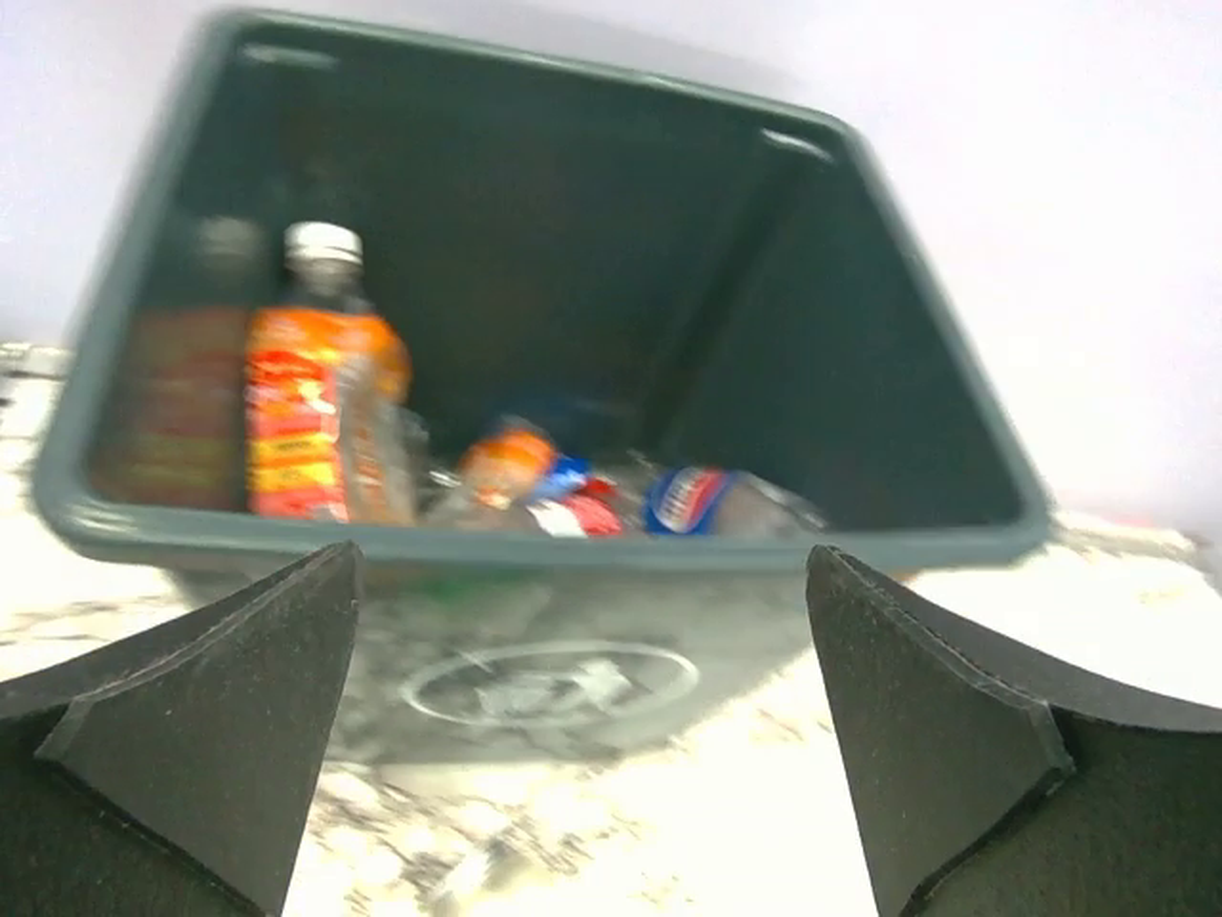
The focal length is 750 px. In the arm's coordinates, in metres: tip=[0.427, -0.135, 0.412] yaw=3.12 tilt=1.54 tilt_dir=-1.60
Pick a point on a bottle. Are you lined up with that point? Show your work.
Bottle: pixel (329, 367)
Where the gripper would land, going straight down: (429, 886)
Error right in the image ≈ -0.091 m
Error up in the image ≈ 0.172 m
Image right, in the arm's axes = (cos(yaw), sin(yaw)) = (cos(3.12), sin(3.12)) = (-1.000, 0.022)
Image up, in the arm's axes = (-sin(yaw), cos(yaw)) = (-0.022, -1.000)
Move = error right × image right + error up × image up = -0.091 × (-1.000, 0.022) + 0.172 × (-0.022, -1.000) = (0.087, -0.174) m
Goal = tip + move = (0.427, -0.135) + (0.087, -0.174) = (0.514, -0.309) m
Distance to move = √(0.087² + (-0.174)²) = 0.195 m
Lined up (within 0.02 m)? 0.195 ≥ 0.02, so no
